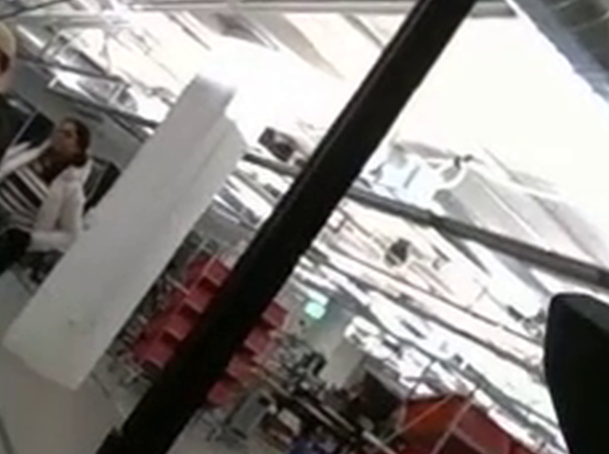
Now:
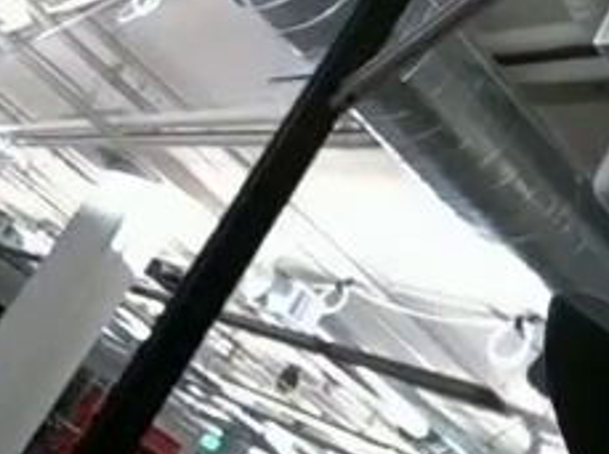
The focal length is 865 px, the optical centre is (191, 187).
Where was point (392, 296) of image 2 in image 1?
[512, 174]
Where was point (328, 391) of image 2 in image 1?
[437, 266]
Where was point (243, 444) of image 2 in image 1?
[347, 313]
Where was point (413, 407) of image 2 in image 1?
[526, 286]
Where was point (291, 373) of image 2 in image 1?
[400, 247]
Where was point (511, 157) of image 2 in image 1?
out of view
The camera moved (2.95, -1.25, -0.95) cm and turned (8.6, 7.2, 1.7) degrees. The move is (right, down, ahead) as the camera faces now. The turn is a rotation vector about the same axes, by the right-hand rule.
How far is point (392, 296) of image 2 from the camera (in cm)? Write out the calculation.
In image 1: (512, 174)
Lens distortion: small
Corrected for the turn = (512, 174) rotated by (-8.6, -7.2, -1.7) degrees = (397, 295)
Parallax in x = 397 - 392 = 5 px, too small to triangulate
Depth ≈ 466.2 cm
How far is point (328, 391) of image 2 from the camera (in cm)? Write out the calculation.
In image 1: (437, 266)
Lens distortion: small
Corrected for the turn = (437, 266) rotated by (-8.6, -7.2, -1.7) degrees = (331, 390)
Parallax in x = 331 - 328 = 3 px, too small to triangulate
Depth ≈ 536.9 cm
